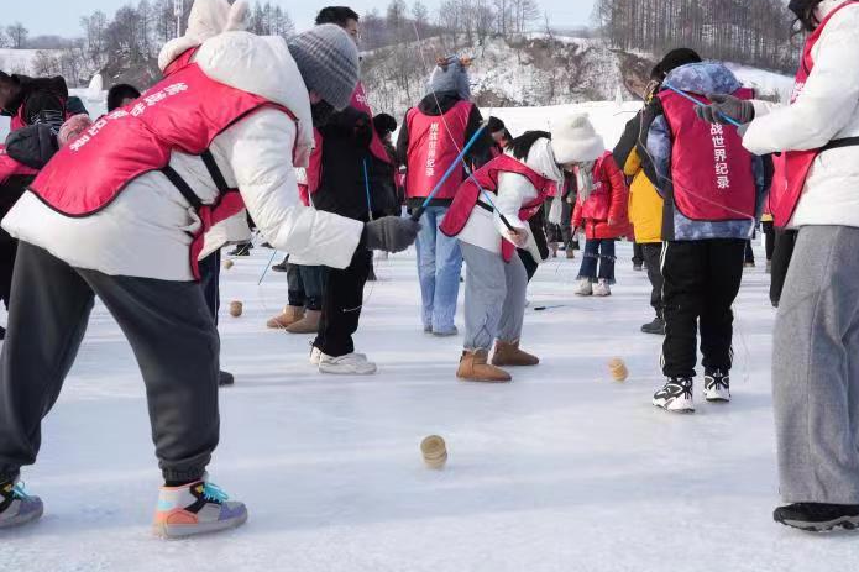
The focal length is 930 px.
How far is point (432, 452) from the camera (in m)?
3.219
